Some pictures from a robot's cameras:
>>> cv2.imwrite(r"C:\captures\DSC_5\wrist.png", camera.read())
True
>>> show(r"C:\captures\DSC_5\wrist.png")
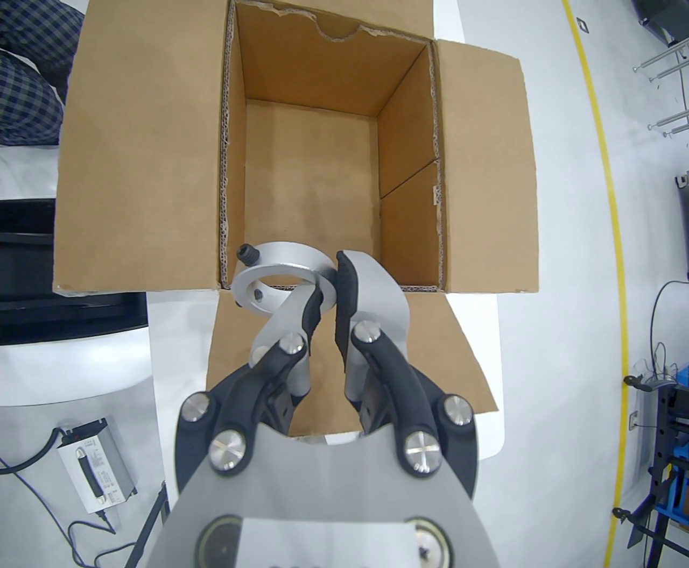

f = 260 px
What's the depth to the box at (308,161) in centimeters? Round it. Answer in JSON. {"result_cm": 41}
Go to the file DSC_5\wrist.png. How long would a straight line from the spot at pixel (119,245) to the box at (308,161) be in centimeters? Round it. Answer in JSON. {"result_cm": 29}
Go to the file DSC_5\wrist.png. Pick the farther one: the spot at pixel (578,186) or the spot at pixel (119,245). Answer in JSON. {"result": "spot at pixel (578,186)"}
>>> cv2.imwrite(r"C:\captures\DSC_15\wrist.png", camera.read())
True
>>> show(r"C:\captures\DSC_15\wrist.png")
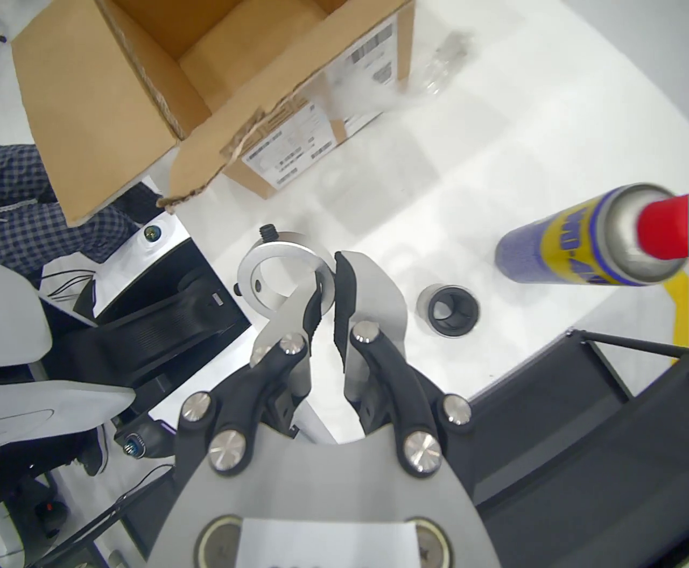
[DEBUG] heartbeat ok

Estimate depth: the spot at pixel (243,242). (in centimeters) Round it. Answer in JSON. {"result_cm": 37}
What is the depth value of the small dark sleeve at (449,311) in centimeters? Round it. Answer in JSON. {"result_cm": 28}
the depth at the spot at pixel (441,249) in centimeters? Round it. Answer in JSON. {"result_cm": 31}
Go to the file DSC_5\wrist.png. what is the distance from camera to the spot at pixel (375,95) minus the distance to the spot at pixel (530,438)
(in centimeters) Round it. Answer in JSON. {"result_cm": -92}
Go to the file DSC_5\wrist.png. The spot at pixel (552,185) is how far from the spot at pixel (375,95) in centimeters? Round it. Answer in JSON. {"result_cm": 173}
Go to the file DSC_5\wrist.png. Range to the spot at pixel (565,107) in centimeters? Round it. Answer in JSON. {"result_cm": 159}
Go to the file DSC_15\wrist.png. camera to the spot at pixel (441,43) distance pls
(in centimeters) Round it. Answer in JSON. {"result_cm": 31}
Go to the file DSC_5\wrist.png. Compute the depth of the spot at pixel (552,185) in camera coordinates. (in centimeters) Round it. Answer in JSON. {"result_cm": 150}
